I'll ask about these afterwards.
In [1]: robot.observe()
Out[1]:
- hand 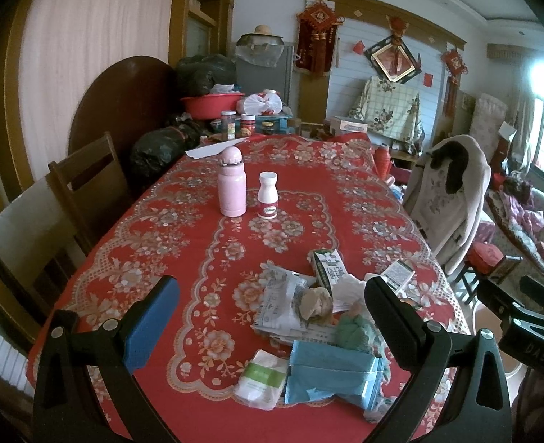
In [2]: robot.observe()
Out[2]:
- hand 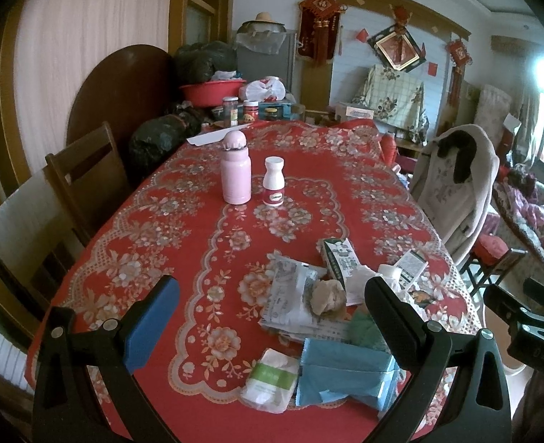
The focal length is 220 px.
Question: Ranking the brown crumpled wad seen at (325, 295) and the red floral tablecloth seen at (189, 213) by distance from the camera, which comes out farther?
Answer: red floral tablecloth

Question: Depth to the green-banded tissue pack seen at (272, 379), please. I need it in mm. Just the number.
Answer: 209

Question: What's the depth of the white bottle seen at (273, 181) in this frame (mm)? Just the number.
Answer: 477

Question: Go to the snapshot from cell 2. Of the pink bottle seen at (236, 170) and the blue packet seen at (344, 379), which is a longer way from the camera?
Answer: pink bottle

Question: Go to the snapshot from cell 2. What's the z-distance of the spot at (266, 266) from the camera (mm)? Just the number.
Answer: 373

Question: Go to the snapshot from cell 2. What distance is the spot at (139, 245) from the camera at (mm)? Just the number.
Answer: 392

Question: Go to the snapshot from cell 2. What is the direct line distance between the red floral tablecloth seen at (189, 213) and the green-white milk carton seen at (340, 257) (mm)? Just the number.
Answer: 337

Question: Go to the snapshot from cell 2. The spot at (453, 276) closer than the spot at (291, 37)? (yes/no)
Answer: yes

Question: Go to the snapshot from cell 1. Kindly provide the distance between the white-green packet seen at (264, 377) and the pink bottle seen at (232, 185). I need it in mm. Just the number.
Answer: 390

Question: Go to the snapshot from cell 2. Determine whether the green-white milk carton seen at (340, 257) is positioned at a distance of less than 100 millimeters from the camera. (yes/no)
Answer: no

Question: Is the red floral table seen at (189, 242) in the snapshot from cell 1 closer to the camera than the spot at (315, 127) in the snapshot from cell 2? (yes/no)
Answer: yes

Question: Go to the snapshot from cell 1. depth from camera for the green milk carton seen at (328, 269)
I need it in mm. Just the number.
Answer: 362

